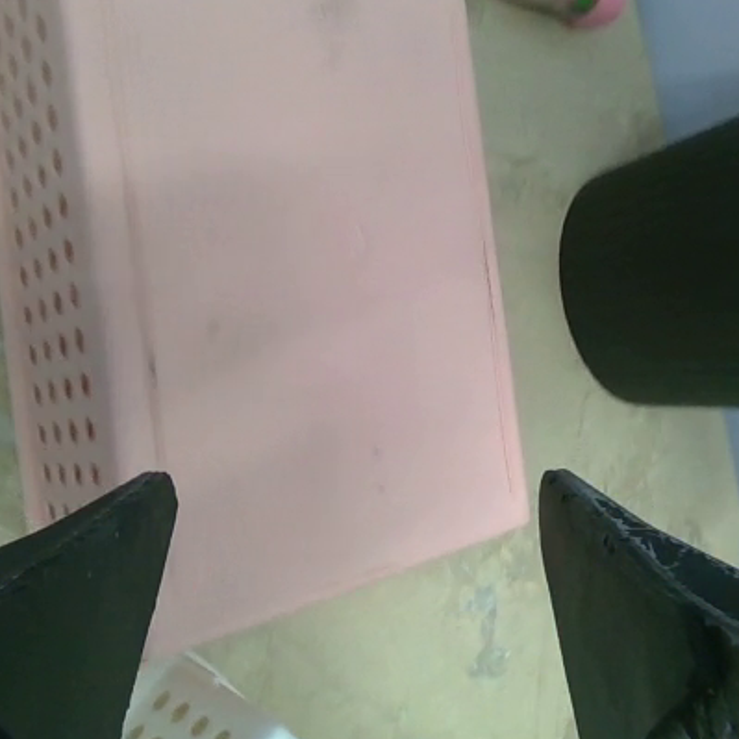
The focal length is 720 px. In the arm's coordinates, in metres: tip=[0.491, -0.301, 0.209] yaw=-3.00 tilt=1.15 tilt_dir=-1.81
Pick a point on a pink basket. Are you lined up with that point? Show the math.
Pink basket: at (247, 256)
Going straight down, the gripper lands at: (159, 489)
Offset right in the image ≈ 0.026 m
Offset up in the image ≈ 0.080 m
Image right, in the arm's axes = (cos(yaw), sin(yaw)) = (cos(-3.00), sin(-3.00)) = (-0.990, -0.141)
Image up, in the arm's axes = (-sin(yaw), cos(yaw)) = (0.141, -0.990)
Move = offset right × image right + offset up × image up = 0.026 × (-0.990, -0.141) + 0.080 × (0.141, -0.990) = (-0.014, -0.083) m
Target = tip + move = (0.491, -0.301) + (-0.014, -0.083) = (0.477, -0.384) m
Length of the move = √((-0.014)² + (-0.083)²) = 0.084 m
Lined up (within 0.02 m)? 0.084 ≥ 0.02, so no
